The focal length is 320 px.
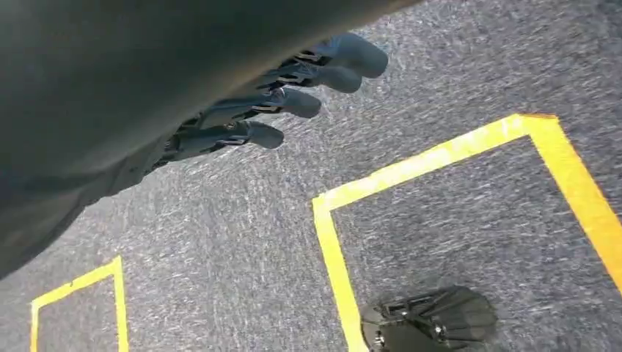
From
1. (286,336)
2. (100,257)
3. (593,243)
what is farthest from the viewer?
(100,257)

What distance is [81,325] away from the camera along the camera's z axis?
2.601 feet

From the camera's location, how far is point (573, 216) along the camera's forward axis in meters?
0.369

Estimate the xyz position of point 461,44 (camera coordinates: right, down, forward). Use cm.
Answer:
(20.9, -19.2, 44.7)

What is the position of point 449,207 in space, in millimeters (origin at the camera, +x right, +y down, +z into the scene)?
(186, 41, 435)

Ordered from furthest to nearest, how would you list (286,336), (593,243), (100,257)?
(100,257) > (286,336) > (593,243)

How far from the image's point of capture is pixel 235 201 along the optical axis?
602 millimetres

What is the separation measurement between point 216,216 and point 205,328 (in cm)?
22.4

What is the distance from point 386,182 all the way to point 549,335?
10.64 inches

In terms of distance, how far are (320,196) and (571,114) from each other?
1.168 feet

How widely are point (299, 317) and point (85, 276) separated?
2.020ft

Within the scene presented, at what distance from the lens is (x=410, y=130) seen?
0.471 m

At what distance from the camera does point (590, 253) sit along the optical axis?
0.357 meters

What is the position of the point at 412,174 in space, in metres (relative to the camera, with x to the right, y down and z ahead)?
(0.143, -0.005, 0.463)

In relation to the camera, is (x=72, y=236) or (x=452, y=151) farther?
(x=72, y=236)

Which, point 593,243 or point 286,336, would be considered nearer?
point 593,243

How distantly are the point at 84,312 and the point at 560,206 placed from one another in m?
1.023

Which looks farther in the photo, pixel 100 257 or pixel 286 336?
pixel 100 257

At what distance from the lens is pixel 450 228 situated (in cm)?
43.2

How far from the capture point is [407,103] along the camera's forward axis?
18.73 inches

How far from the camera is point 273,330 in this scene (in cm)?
55.0

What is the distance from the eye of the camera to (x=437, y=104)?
456 millimetres

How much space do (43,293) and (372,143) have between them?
99.7cm
